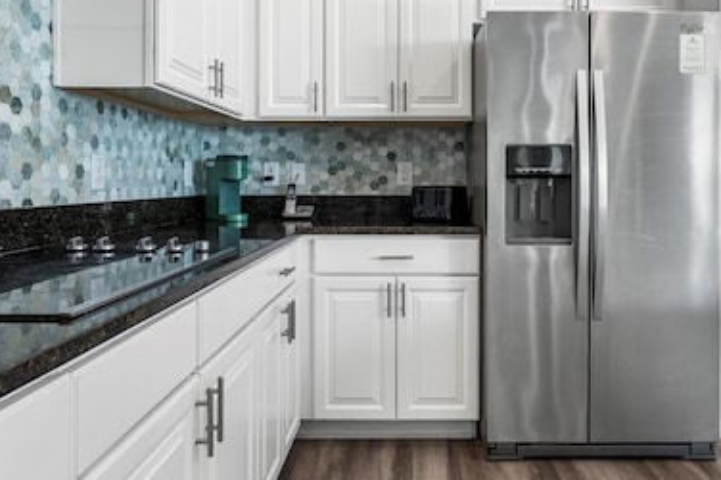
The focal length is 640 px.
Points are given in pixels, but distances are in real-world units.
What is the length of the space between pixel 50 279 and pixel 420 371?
1789 mm

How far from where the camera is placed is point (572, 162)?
8.09ft

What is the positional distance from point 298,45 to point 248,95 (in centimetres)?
33

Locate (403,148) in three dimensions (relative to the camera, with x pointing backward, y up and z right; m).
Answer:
(-3.25, 0.47, 0.22)

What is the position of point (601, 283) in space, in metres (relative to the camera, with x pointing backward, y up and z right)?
(-2.46, -0.17, 0.94)

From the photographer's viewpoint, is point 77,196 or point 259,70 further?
point 259,70

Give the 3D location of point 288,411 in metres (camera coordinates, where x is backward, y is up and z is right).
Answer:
(-2.40, -0.62, -0.26)

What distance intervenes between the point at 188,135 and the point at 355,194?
859 mm

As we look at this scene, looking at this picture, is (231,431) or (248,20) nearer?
(231,431)

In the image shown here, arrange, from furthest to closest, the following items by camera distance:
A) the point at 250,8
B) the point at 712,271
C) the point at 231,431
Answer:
1. the point at 250,8
2. the point at 712,271
3. the point at 231,431

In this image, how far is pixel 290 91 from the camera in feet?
9.73

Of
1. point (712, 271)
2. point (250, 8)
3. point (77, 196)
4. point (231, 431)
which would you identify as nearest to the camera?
point (231, 431)

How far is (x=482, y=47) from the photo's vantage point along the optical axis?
268 cm

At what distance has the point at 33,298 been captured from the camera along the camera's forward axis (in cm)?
105

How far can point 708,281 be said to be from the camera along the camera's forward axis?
8.13 ft

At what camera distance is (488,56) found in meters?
2.46

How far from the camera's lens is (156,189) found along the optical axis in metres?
2.64

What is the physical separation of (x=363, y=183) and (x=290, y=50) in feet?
2.47

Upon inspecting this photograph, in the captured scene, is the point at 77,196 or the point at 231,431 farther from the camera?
the point at 77,196

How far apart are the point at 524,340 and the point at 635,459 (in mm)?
661

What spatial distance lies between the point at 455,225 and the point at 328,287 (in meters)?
0.65

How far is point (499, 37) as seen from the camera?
2.45 meters

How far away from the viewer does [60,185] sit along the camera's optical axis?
6.29 feet
